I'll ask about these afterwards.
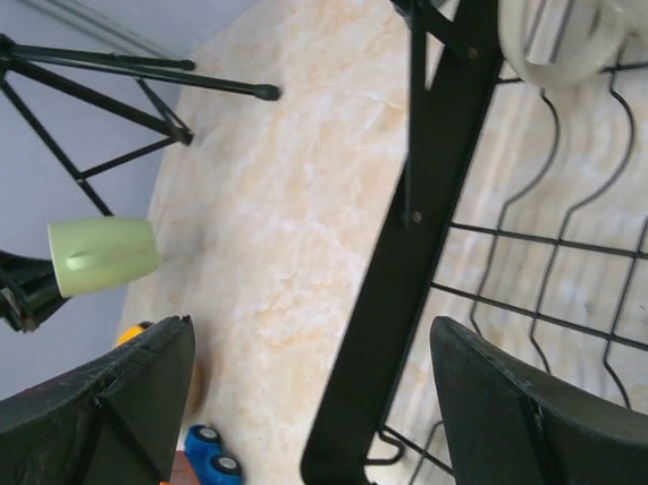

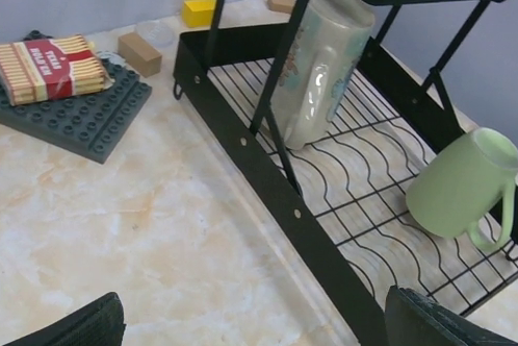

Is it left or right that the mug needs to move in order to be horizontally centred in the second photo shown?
left
